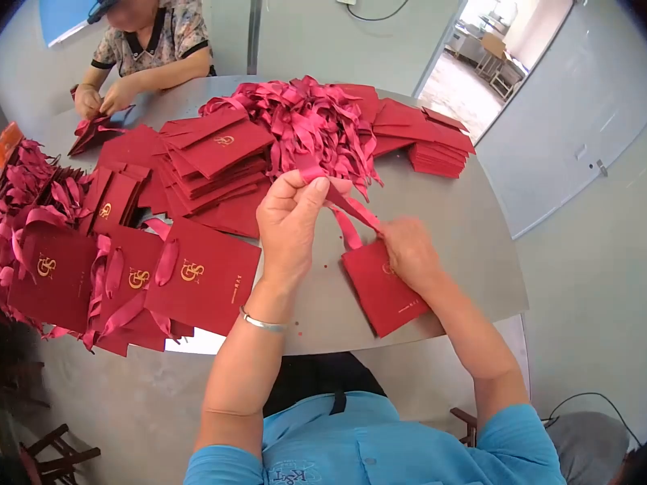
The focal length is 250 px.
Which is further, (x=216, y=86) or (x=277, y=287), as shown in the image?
(x=216, y=86)

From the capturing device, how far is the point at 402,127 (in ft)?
1.639

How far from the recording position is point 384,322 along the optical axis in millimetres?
356

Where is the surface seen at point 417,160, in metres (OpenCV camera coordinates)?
(0.213, -0.187, 0.514)

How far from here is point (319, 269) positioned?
1.263 feet

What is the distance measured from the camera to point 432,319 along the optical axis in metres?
0.380

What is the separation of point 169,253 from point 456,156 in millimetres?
631

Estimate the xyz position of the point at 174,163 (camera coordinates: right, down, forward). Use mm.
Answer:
(-224, -119, 313)

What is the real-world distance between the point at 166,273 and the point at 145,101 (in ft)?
1.951

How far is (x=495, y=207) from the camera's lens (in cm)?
54.5

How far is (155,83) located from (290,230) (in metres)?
0.686

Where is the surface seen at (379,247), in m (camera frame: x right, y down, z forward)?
(0.090, 0.008, 0.397)

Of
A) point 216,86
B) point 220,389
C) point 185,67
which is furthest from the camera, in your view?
point 216,86

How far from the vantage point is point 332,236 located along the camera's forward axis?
16.34 inches

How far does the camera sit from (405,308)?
0.374 metres

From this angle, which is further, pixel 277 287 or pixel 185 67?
pixel 185 67

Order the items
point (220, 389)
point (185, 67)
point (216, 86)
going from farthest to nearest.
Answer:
point (216, 86)
point (185, 67)
point (220, 389)

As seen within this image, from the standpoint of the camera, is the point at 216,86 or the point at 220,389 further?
the point at 216,86

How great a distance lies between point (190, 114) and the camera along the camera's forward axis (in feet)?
2.019

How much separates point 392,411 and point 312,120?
0.614 meters

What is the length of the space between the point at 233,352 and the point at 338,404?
0.258 meters

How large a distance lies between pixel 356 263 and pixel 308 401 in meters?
0.298

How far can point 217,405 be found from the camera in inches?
9.42
